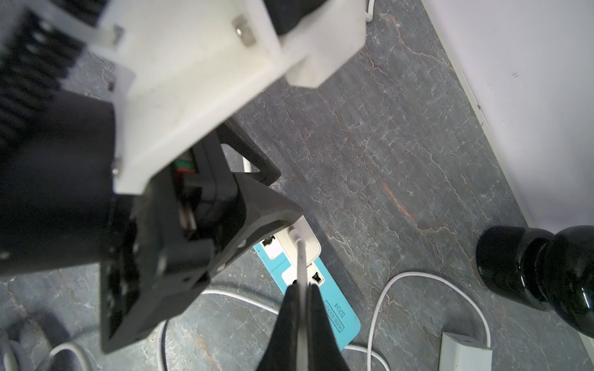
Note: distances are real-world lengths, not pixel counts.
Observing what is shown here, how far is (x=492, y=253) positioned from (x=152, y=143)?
1.212 ft

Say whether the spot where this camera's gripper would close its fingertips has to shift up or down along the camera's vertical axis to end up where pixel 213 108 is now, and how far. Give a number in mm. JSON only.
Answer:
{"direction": "up", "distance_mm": 68}

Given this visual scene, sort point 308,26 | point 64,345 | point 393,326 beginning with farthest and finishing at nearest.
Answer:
point 393,326
point 64,345
point 308,26

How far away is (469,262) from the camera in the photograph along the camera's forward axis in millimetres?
281

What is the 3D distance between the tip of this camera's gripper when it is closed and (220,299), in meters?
0.160

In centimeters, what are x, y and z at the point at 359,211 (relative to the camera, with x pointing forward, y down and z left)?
(25.8, 3.6, -7.7)

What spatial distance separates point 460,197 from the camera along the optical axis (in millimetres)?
290

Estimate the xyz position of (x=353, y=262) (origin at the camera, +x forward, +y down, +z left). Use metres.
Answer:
(0.249, 0.091, -0.067)

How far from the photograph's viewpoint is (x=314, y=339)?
65 mm

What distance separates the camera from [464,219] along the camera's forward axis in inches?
11.32

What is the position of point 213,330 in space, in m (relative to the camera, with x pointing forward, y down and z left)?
(0.212, 0.142, 0.086)

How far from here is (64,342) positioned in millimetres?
189

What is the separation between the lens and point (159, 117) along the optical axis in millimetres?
57

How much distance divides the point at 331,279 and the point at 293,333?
0.516ft

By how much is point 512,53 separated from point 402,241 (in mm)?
292

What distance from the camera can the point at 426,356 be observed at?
0.255 metres

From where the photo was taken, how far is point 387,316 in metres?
0.250

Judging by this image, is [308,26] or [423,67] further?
[423,67]

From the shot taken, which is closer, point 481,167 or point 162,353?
point 162,353

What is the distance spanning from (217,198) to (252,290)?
0.592 feet

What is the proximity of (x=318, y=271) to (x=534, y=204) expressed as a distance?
0.357 meters

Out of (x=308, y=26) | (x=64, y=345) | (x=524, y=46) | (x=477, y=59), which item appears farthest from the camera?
(x=477, y=59)

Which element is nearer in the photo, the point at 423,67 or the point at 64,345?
the point at 64,345

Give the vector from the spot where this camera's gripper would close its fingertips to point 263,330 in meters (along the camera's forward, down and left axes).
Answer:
(0.126, 0.098, 0.037)

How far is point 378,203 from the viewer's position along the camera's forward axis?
10.40 inches

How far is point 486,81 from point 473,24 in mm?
83

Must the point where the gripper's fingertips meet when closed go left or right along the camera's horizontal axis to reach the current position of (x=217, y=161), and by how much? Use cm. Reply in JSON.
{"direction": "left", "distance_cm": 3.4}
